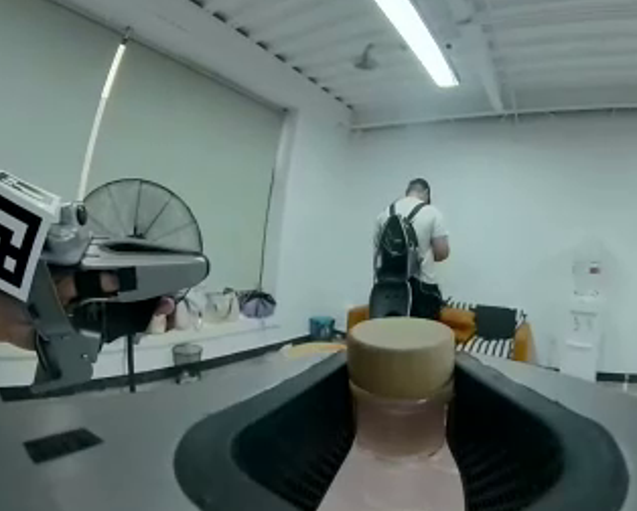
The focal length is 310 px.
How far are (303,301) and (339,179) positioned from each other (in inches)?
60.29

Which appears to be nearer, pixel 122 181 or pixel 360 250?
pixel 122 181

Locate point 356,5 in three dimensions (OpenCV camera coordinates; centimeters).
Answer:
(17.8, -177.8, 178.7)

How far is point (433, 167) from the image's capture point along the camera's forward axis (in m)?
3.20

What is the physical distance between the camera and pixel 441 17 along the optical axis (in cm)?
170.8

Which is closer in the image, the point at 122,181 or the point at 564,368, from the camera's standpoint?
the point at 122,181

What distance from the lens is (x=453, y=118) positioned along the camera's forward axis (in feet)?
9.93

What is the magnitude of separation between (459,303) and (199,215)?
8.815 ft

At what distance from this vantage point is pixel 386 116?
346.7cm

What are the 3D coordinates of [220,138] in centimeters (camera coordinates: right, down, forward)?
(-97.0, -107.3, 286.4)

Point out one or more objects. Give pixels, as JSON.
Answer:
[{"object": "tan cap", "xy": [402, 359]}]

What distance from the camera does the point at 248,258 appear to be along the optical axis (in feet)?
10.93

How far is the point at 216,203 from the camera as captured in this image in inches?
116.62

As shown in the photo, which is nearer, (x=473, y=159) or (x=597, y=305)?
(x=597, y=305)

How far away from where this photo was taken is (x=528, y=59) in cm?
186.8

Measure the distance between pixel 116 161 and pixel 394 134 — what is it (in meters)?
2.91

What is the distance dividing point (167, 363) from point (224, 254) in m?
1.12

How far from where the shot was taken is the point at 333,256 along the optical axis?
3913 mm
